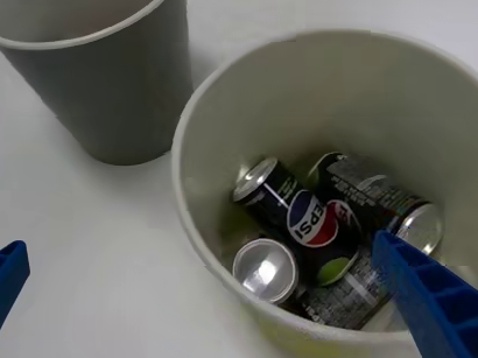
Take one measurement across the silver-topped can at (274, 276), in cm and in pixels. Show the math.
Physical size ≈ 5.0 cm
Opposite edges: (244, 246), (292, 294)
Size in pixels = √((292 − 244)² + (294 − 246)²) = 68 px
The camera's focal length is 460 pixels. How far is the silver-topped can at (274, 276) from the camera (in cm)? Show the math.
Depth = focal length × physical size / size in pixels = 460 × 5.0 / 68 = 33.8 cm
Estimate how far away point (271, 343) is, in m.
0.415
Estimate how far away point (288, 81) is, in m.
0.359
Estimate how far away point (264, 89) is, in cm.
35.7
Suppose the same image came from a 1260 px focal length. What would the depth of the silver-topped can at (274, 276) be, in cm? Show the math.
Depth = focal length × physical size / size in pixels = 1260 × 5.0 / 68 = 92.6 cm
